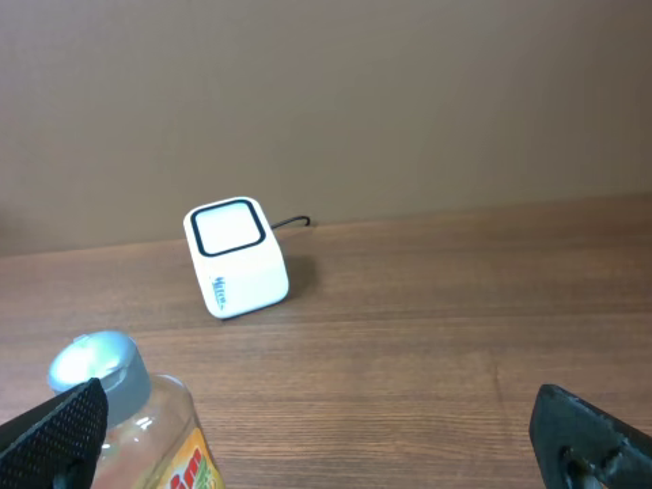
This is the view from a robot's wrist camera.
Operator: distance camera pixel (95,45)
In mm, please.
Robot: 549 millimetres.
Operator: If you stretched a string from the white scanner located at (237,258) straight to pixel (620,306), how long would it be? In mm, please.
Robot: 356 millimetres.
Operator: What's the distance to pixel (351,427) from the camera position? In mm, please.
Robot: 314 millimetres.
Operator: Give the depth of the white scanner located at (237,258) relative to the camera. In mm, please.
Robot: 449 millimetres.
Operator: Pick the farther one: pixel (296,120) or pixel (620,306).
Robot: Pixel (296,120).
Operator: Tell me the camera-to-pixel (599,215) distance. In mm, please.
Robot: 537 millimetres.
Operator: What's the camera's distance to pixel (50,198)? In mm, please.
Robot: 660 millimetres.
